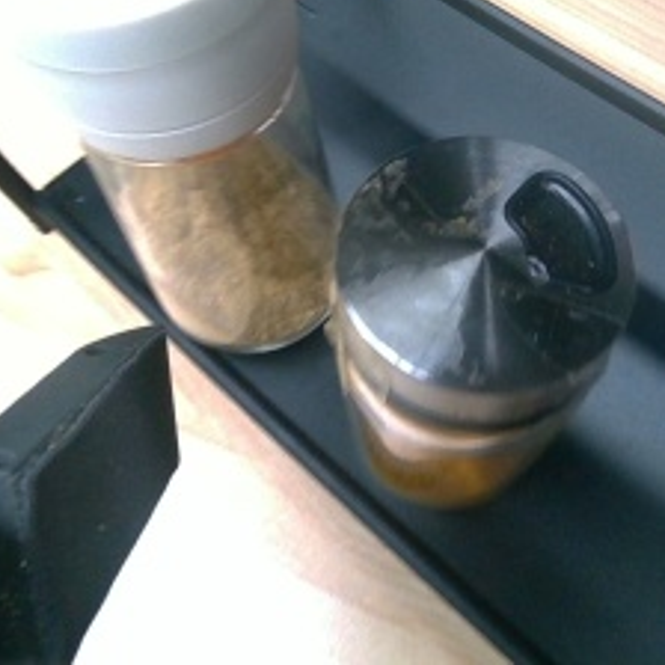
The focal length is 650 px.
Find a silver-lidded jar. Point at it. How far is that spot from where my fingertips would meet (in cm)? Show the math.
Where the fingertips would meet: pixel (433, 347), depth ≈ 11.2 cm
Silver-lidded jar: pixel (485, 280), depth ≈ 11.5 cm
Ahead = object depth − fingertip depth = 11.5 − 11.2 = 0.3 cm
Right of the fingertips ≈ 1.0 cm
Down from the fingertips ≈ -1.2 cm
Total distance = √(ahead² + right² + down²) = √(0.3² + 1.0² + (-1.2)²) = 1.6 cm
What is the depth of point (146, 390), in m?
0.085
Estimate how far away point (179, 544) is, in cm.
21.8
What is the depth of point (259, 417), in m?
0.223
